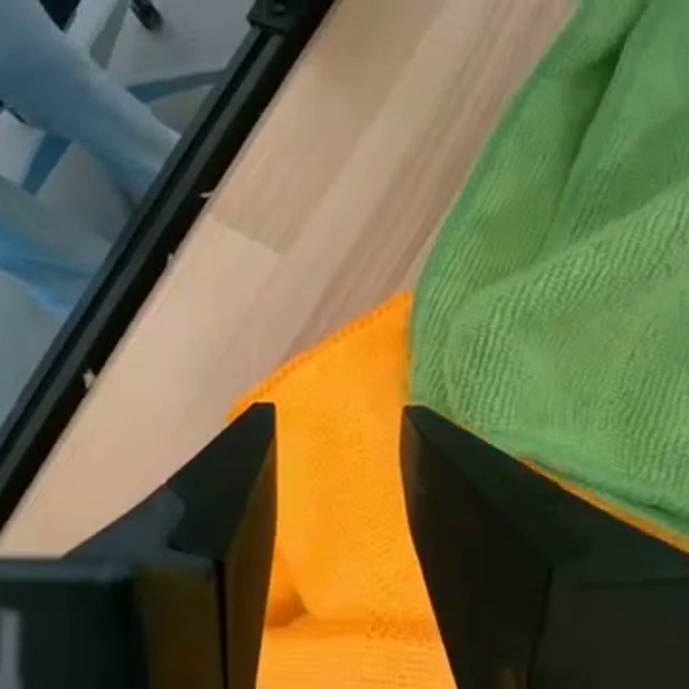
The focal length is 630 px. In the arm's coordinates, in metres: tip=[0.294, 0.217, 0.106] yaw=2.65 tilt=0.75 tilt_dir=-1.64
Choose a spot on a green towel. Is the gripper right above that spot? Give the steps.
Green towel: at (649, 303)
Spot straight below the gripper: (420, 495)
Gap right in the picture ≈ 0.074 m
Gap up in the picture ≈ 0.056 m
Picture right, in the arm's axes = (cos(yaw), sin(yaw)) = (cos(2.65), sin(2.65)) = (-0.882, 0.472)
Picture up, in the arm's axes = (-sin(yaw), cos(yaw)) = (-0.472, -0.882)
Move = gap right × picture right + gap up × picture up = 0.074 × (-0.882, 0.472) + 0.056 × (-0.472, -0.882) = (-0.092, -0.014) m
New position = tip + move = (0.294, 0.217) + (-0.092, -0.014) = (0.202, 0.203) m
Distance to move = √((-0.092)² + (-0.014)²) = 0.093 m
Lined up (within 0.02 m)? 0.093 ≥ 0.02, so no
